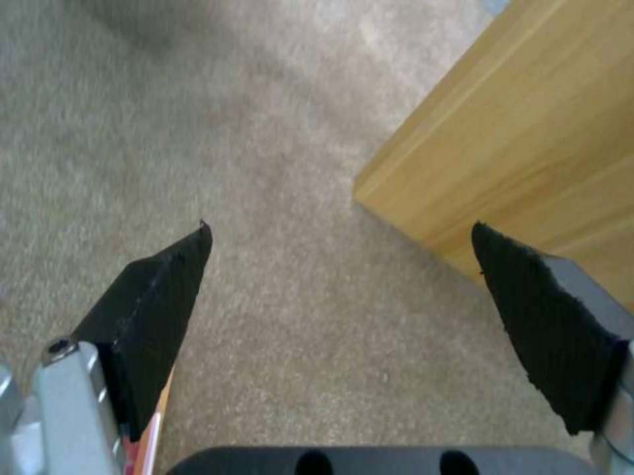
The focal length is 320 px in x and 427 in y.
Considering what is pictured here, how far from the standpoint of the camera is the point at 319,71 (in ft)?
1.580

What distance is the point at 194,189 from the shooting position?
1.123 ft

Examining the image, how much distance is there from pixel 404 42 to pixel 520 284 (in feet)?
1.952

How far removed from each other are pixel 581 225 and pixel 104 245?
1.777ft

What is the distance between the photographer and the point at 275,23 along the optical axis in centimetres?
46.1

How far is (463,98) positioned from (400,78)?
0.269 metres

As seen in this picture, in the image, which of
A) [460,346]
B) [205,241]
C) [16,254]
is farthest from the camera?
[460,346]

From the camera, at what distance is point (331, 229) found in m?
0.414

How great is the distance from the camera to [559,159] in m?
0.345

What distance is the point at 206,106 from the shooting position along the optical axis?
37.3cm

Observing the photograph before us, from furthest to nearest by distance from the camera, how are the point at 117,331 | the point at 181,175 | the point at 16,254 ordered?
the point at 181,175 > the point at 16,254 > the point at 117,331

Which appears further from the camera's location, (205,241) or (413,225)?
(413,225)

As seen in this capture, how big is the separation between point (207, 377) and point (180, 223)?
0.118 meters

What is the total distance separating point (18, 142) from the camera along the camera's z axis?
277 mm

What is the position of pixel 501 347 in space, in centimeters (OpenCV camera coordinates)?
(28.6, 12.8, 49.6)

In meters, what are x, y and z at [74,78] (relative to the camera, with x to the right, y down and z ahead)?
(-0.241, -0.118, 0.313)

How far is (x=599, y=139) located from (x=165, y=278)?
402mm

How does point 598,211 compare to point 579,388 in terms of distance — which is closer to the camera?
point 579,388

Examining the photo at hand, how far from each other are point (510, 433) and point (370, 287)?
268 mm

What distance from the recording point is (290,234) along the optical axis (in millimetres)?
386

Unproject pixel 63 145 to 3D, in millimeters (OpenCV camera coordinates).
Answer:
(-235, -64, 292)

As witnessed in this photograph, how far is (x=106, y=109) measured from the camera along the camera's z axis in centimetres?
32.0

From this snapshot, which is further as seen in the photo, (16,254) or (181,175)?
(181,175)
